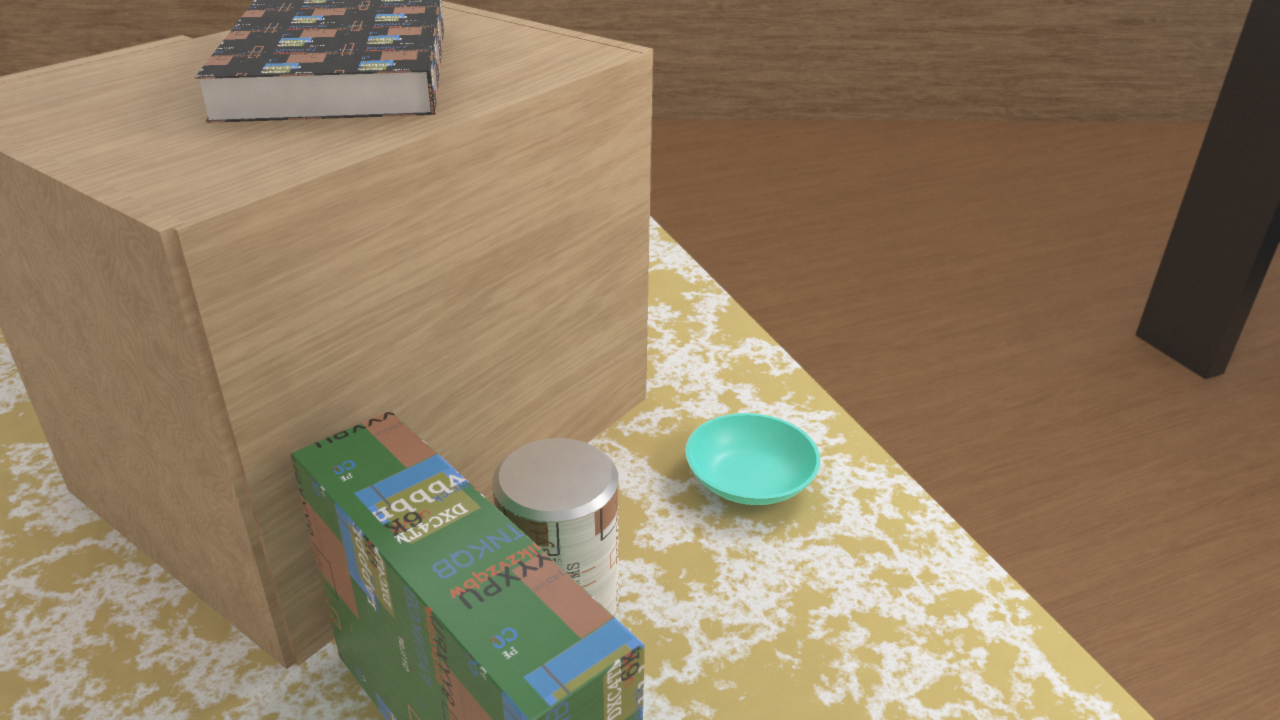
The distance from the camera to the book near <326, 61> is 54.5 cm.
The distance from the camera to the bowl near <752, 458> is 74.6 cm.
The distance from the camera to the spot at pixel <780, 130> is 356.6 cm.
The distance from the camera to the spot at pixel <259, 120> is 53.6 cm.
The distance from the camera to the spot at pixel <586, 39> is 67.8 cm.
The distance from the camera to the spot at pixel <627, 282> is 73.1 cm.
When the spot at pixel <1214, 395> and the spot at pixel <654, 398> are compared by distance to the camera, the closer is the spot at pixel <654, 398>.
The spot at pixel <298, 213> sits 47.0 cm from the camera.
